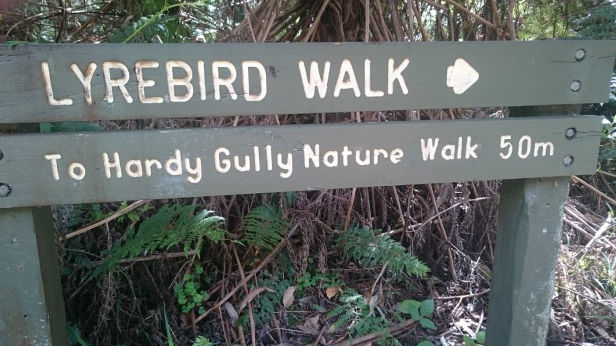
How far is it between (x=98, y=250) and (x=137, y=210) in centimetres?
30

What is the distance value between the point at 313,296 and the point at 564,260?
65.2 inches

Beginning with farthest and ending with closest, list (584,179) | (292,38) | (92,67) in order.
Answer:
(584,179)
(292,38)
(92,67)

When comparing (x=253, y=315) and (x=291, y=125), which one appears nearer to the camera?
(x=291, y=125)

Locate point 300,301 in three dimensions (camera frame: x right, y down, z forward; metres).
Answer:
(-0.04, 0.75, 2.37)

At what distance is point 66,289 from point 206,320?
75 centimetres

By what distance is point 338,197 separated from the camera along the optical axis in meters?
2.58

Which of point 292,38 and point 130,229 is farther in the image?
point 292,38

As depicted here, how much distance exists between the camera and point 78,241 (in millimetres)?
2197

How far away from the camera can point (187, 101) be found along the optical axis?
131cm

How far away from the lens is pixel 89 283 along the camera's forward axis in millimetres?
2188

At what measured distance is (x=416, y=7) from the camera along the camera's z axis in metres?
2.58

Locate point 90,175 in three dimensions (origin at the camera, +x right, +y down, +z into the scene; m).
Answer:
(-0.70, 0.01, 1.31)

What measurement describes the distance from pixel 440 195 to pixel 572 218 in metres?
1.14

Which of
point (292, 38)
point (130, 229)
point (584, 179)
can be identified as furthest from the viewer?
point (584, 179)

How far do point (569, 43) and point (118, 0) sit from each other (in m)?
2.60

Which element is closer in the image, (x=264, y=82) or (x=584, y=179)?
(x=264, y=82)

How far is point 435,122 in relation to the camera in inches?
56.6

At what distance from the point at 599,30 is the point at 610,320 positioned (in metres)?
2.60

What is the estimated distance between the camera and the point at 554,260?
1.64 meters

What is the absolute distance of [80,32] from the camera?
8.90 ft

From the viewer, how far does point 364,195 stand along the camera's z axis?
272 centimetres

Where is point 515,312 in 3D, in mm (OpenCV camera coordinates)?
(843, 567, 1660)
